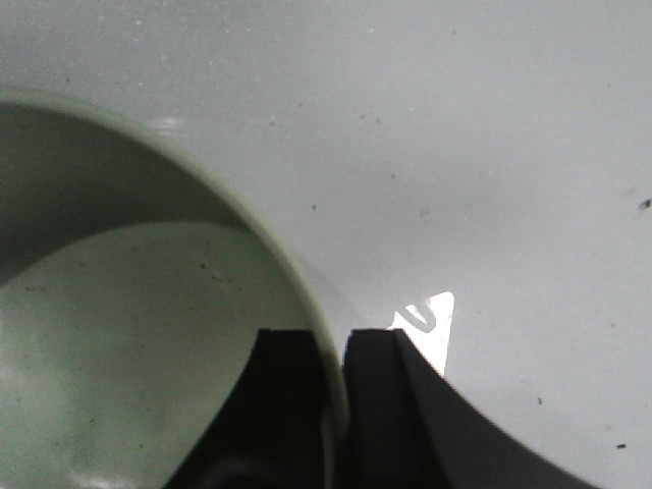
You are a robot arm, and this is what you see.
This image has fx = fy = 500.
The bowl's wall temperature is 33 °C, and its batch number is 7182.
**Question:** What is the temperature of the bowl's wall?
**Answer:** 33 °C

**Question:** Is the gap between the camera and the spot at (289, 281) smaller than 110 mm? Answer in JSON.
**Answer:** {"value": false}

**Question:** Tell me the distance from the viewpoint to the green bowl at pixel (123, 336). In millimetres, please. No need to be exact. Answer in JSON.
**Answer:** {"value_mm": 151}

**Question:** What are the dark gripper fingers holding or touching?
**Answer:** The rim of a pale bowl

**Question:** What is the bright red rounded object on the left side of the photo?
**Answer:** The rounded object on the left is pale grayish-green, not bright red, and it looks like a bowl.

**Question:** the depth at the spot at (392, 362) (millimetres)? No need to be exact. Answer in JSON.
**Answer:** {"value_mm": 100}

**Question:** How far off is the spot at (156, 333) from whoever took this picture (millimetres)? No need to be exact. Answer in JSON.
**Answer:** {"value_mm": 151}

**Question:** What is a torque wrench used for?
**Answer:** A torque wrench is used to tighten bolts or nuts to a specific torque.

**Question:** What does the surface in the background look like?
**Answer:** It is a smooth, light gray surface with small dark specks scattered on it.

